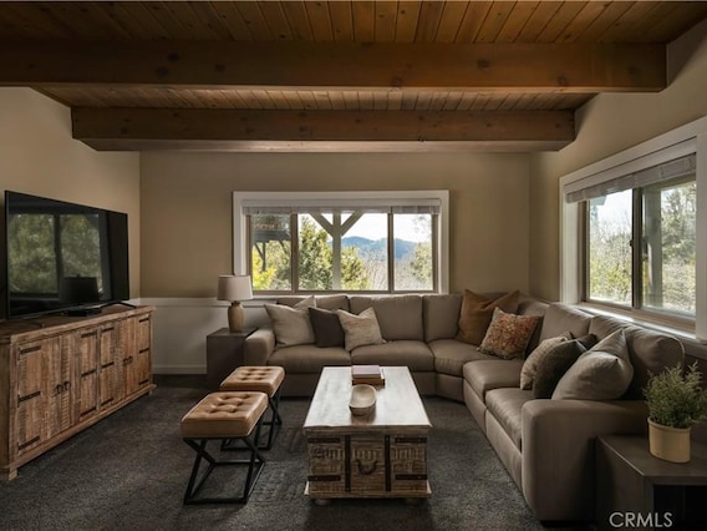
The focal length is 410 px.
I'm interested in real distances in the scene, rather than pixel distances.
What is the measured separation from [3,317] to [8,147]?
1.23 metres

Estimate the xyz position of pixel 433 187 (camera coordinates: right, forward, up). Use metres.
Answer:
(0.92, 4.66, 0.89)

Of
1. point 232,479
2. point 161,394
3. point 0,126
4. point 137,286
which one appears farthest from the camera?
point 137,286

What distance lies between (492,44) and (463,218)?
2.30 m

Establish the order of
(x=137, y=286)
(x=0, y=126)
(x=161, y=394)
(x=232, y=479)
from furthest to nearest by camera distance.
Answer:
(x=137, y=286) > (x=161, y=394) > (x=0, y=126) > (x=232, y=479)

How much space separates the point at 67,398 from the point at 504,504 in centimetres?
293

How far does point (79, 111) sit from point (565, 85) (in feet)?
13.1

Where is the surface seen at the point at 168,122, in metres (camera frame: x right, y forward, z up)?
(-1.66, 3.76, 1.28)

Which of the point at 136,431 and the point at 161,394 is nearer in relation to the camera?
the point at 136,431

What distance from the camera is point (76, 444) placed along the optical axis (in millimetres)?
3001

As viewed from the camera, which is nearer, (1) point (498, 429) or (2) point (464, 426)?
(1) point (498, 429)

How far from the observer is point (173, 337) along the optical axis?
4709 millimetres

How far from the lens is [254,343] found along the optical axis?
3706 mm

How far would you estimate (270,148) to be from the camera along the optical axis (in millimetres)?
4085

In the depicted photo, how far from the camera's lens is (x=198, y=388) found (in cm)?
421

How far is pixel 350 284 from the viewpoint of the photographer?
15.9 ft

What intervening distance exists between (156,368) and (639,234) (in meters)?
4.89

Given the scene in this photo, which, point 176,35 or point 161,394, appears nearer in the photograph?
point 176,35

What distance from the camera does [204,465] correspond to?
8.66 ft

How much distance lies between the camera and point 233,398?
2.55 m

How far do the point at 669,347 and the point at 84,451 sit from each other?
3.67 metres

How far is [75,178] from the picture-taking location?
150 inches

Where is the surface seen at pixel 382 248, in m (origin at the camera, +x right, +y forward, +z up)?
(0.35, 4.80, 0.20)
